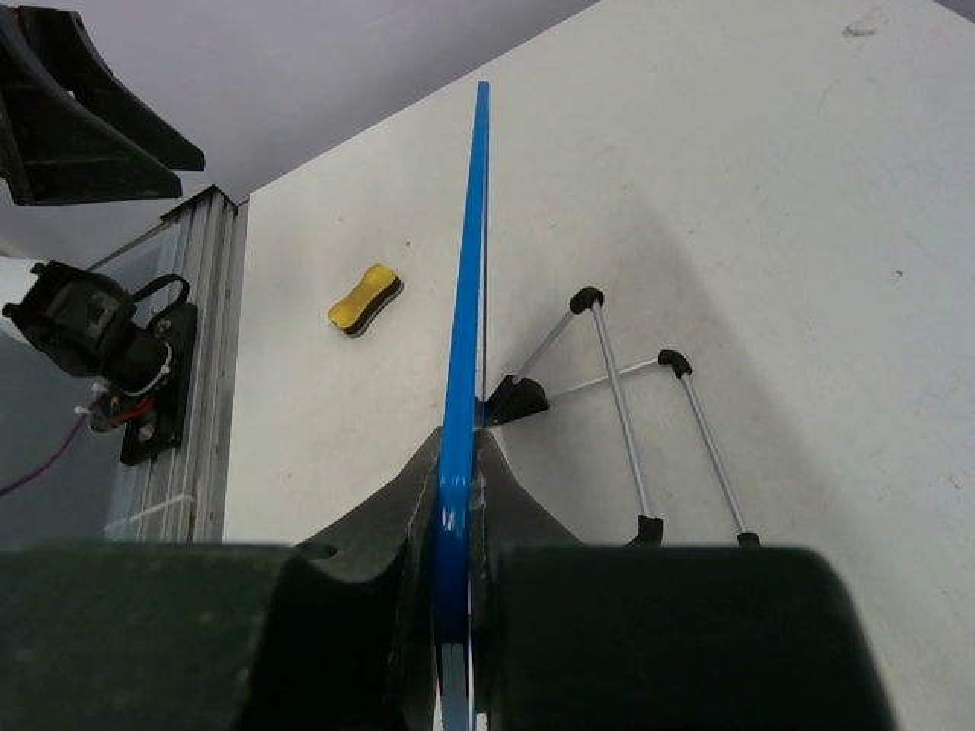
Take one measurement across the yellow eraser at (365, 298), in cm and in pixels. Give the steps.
Actual size ≈ 7.1 cm
Opposite edges: (338, 328), (392, 271)
Size in pixels = √((392 - 338)² + (328 - 271)²) = 79 px
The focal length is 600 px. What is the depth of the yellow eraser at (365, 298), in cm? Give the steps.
Depth = focal length × actual size / size in pixels = 600 × 7.1 / 79 = 53.9 cm
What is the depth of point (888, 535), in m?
0.305
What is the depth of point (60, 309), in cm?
51.8
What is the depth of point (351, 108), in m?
0.780
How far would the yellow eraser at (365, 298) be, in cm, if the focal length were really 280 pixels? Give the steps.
Depth = focal length × actual size / size in pixels = 280 × 7.1 / 79 = 25.2 cm
